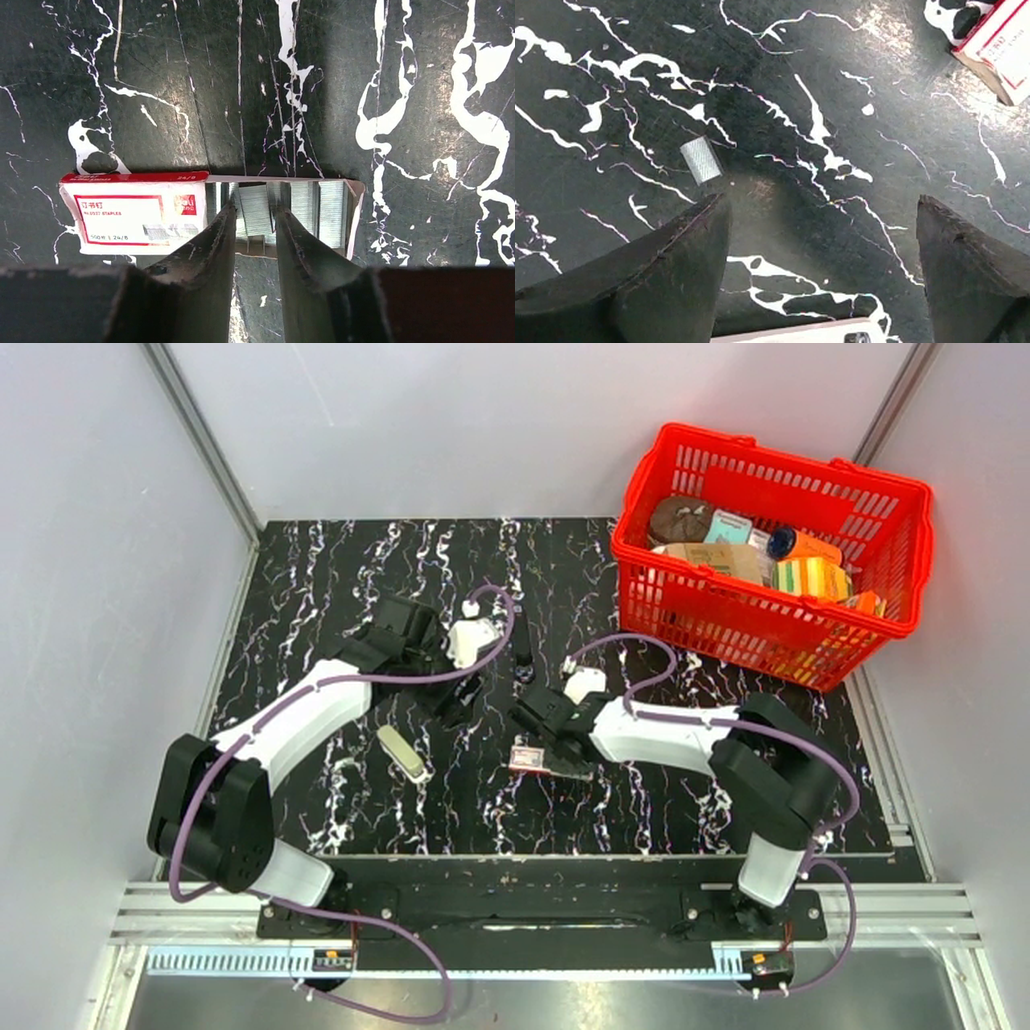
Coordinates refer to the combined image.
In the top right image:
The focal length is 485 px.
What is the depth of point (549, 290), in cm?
7.5
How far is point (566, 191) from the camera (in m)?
0.238
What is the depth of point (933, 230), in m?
0.129
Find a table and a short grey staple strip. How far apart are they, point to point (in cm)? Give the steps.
Table: pixel (824, 209), depth ≈ 24.5 cm
Short grey staple strip: pixel (699, 160), depth ≈ 23.1 cm
Offset across the image ≈ 6.4 cm
Depth offset = 24.5 − 23.1 = 1.4 cm
Distance = √(offset across the image² + depth offset²) = √(6.4² + 1.4²) = 6.6 cm
